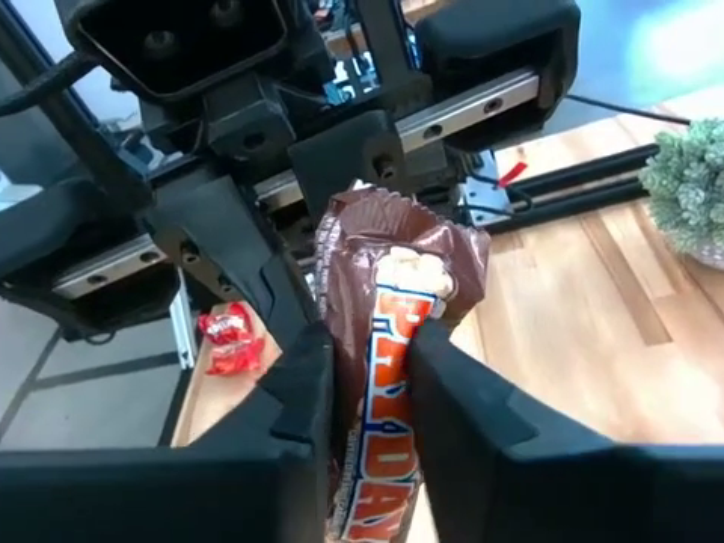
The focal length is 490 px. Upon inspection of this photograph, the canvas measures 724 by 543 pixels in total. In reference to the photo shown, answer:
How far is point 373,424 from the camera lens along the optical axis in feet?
0.321

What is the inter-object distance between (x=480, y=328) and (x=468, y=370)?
1.540ft

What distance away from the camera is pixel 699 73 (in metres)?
2.150

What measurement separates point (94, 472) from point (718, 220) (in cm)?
50.6

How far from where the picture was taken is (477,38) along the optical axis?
0.411ft

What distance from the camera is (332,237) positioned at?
10.8 centimetres

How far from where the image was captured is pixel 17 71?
481mm

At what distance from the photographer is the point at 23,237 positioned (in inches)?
5.39

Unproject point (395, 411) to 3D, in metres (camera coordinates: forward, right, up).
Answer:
(0.098, 0.007, -0.028)

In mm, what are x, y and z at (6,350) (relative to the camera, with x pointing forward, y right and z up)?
(2468, -1868, -417)

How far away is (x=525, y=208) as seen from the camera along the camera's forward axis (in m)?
0.619

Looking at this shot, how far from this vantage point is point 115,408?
1.886m

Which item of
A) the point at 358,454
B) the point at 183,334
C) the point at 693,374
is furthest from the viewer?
the point at 183,334

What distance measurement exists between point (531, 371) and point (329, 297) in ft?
1.396

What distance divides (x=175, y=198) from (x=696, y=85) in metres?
2.538

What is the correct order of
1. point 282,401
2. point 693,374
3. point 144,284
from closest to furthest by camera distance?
point 282,401, point 144,284, point 693,374

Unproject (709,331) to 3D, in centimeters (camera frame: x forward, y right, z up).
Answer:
(45.1, 31.1, -5.3)

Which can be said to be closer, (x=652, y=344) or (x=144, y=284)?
(x=144, y=284)

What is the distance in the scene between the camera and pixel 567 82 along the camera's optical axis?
0.472 ft

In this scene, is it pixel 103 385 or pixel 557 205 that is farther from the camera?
pixel 103 385

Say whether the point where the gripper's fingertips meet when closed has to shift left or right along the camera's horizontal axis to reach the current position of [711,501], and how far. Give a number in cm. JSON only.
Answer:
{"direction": "right", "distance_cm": 2.1}

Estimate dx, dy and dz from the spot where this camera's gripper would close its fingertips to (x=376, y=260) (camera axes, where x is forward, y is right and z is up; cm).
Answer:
(-0.7, -0.2, 2.0)

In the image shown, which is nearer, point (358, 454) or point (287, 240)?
point (358, 454)

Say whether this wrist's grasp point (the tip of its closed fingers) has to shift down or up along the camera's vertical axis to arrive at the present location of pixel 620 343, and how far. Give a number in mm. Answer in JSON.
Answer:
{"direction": "down", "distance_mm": 50}

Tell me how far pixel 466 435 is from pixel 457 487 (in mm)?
11

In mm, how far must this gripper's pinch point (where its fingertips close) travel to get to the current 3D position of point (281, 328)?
34

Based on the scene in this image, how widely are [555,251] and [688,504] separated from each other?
57.7 centimetres
